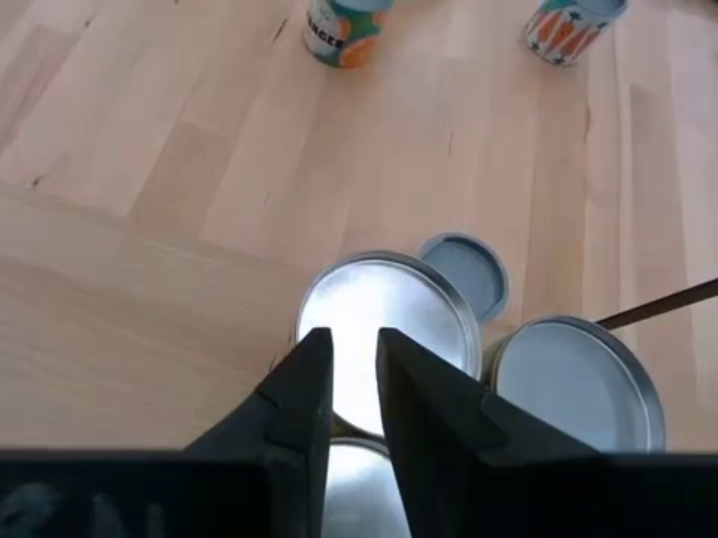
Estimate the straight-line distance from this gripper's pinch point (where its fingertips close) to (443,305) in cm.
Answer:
8.0

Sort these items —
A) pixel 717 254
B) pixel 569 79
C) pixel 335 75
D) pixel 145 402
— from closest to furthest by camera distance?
pixel 145 402 < pixel 335 75 < pixel 717 254 < pixel 569 79

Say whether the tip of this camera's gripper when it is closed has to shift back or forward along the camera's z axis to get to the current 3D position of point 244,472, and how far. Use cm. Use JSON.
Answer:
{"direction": "back", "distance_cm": 7.6}

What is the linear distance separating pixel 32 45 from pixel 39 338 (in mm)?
244

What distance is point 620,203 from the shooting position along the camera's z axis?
1.418ft

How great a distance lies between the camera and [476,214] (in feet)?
1.266

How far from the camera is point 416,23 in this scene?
453mm

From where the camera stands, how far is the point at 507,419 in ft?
0.222

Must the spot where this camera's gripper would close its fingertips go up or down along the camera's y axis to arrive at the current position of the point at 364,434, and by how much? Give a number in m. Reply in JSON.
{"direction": "down", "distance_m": 0.034}

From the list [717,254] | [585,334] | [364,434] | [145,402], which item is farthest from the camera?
[717,254]

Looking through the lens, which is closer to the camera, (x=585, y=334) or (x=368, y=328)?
(x=368, y=328)

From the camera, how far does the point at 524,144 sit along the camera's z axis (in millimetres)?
429

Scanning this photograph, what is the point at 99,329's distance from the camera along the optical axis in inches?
9.18

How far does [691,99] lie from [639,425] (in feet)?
1.504

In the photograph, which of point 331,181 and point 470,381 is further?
point 331,181

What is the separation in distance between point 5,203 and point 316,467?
0.264m

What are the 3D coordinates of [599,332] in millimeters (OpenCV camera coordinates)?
(94, 25, 202)

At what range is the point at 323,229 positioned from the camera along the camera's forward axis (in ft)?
1.124

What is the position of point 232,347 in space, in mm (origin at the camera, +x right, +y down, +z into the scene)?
(-66, 41, 249)

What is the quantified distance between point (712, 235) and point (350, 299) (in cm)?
41.3

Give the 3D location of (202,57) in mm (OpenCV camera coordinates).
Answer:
(-124, -168, 371)

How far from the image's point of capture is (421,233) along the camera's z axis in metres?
0.364

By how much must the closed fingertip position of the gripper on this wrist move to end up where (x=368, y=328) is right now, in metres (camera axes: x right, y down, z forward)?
(0.004, 0.003, 0.061)

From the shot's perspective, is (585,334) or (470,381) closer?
(470,381)

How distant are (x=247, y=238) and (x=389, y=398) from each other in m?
0.247

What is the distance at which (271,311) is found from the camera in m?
0.263

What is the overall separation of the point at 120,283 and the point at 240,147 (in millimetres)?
148
